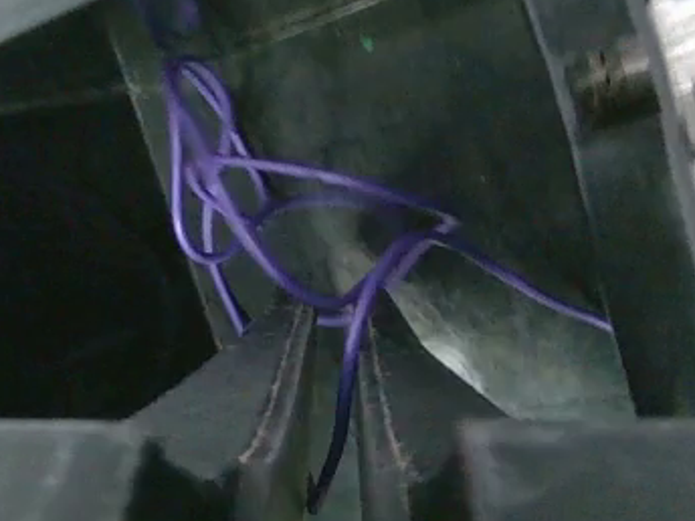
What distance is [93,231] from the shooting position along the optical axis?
0.16 meters

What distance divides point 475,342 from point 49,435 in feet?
0.45

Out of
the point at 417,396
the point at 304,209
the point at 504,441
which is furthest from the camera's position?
the point at 304,209

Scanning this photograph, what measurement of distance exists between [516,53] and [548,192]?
0.03 metres

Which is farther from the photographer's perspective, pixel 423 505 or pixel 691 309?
pixel 691 309

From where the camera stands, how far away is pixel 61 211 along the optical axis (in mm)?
151

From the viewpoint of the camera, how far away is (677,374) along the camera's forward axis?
7.5cm

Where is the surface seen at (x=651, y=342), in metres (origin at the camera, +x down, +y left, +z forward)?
(0.008, -0.029, 0.075)

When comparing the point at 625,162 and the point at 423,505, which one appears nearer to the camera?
the point at 423,505

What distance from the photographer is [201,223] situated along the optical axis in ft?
0.58

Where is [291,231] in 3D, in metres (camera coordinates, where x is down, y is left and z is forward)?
(-0.007, 0.012, 0.174)

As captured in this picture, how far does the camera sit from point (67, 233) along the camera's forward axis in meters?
0.15

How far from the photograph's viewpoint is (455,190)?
0.16 meters

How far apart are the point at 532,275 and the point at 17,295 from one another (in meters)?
0.10

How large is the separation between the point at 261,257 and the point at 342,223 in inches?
0.73

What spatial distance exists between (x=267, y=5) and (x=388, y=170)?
0.04 m

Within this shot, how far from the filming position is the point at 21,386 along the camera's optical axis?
136mm

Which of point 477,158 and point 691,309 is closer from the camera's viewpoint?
point 691,309

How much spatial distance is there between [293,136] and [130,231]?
40 mm

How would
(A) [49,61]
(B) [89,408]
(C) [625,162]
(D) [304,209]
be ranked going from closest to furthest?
1. (C) [625,162]
2. (A) [49,61]
3. (B) [89,408]
4. (D) [304,209]

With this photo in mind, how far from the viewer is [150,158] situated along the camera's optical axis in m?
0.18

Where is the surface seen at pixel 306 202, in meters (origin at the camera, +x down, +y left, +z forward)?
(-0.012, 0.009, 0.168)

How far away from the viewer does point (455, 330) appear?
0.17 m
